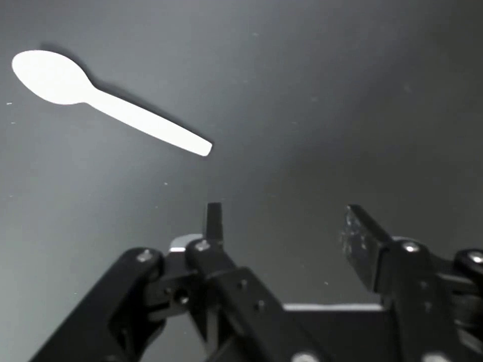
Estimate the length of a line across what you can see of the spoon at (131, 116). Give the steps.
Actual size: about 15.5 cm
Opposite edges: (13, 57), (207, 154)
Size in pixels = sqrt((207 - 13)^2 + (154 - 57)^2) = 217 px
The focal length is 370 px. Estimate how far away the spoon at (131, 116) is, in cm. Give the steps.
Depth = focal length * actual size / size in pixels = 370 * 15.5 / 217 = 26.4 cm
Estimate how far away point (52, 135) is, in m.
0.286
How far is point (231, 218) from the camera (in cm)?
28.3
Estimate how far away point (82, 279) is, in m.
0.352
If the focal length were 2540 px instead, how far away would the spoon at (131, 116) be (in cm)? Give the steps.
Depth = focal length * actual size / size in pixels = 2540 * 15.5 / 217 = 181.4 cm
